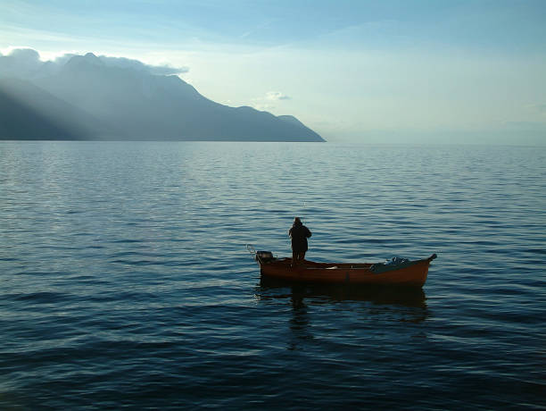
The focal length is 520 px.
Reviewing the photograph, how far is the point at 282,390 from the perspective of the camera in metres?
14.3

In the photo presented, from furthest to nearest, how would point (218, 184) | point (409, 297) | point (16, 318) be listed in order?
point (218, 184)
point (409, 297)
point (16, 318)

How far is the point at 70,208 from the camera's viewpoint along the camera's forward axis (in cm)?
4894

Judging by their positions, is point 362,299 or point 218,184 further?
point 218,184

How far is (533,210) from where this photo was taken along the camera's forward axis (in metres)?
48.4

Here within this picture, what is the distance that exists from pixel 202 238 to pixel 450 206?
89.5 feet

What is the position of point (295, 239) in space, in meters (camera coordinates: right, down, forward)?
(1.13, 1.71, 25.66)

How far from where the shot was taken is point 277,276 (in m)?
25.3

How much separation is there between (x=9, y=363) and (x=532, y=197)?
56546mm

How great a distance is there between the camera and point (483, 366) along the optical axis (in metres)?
15.7

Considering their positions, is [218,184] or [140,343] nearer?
[140,343]

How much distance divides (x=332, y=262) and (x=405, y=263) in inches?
255

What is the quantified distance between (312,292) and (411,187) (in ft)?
165

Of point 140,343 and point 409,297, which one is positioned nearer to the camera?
point 140,343

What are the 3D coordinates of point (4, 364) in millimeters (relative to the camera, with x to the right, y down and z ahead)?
(-8162, 4848, 15719)

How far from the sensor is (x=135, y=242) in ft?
112

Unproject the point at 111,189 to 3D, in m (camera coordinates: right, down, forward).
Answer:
(-20.39, -1.98, 65.38)

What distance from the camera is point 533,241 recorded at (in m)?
34.2

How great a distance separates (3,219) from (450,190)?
5112 centimetres

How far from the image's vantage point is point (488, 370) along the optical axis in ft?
50.8

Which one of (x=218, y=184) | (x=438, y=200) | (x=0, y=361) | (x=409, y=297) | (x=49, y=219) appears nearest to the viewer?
(x=0, y=361)

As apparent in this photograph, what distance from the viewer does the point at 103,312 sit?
20.5 meters

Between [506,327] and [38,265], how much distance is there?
22970mm
